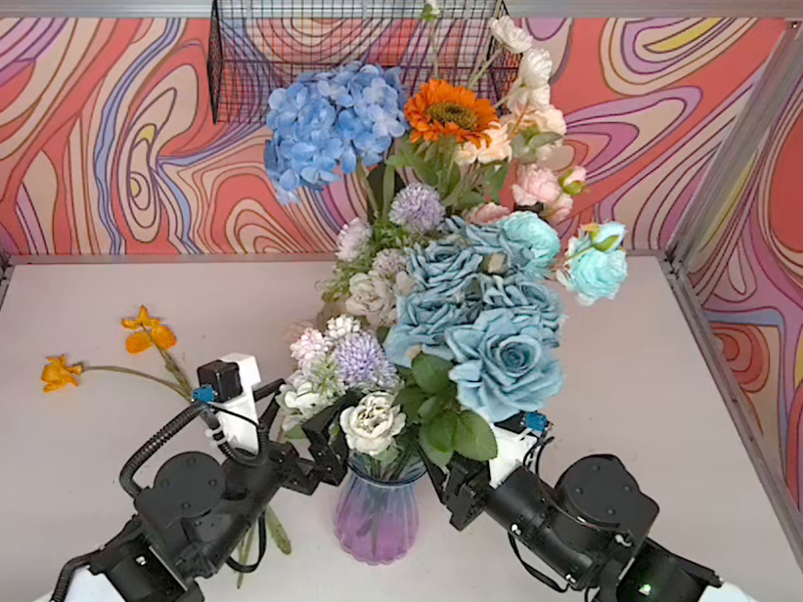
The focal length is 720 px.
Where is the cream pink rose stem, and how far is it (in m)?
(537, 132), 0.855 m
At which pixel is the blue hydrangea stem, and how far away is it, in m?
(317, 130), 0.726 m
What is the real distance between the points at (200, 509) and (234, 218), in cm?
75.1
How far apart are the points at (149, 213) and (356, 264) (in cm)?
48.5
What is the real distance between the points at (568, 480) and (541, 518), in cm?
7.4
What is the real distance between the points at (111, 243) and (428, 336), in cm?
80.0
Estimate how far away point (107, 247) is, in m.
1.267
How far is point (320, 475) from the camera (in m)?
0.654
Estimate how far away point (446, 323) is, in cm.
61.6
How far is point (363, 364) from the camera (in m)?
0.691
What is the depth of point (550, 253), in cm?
72.8
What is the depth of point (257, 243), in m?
1.261
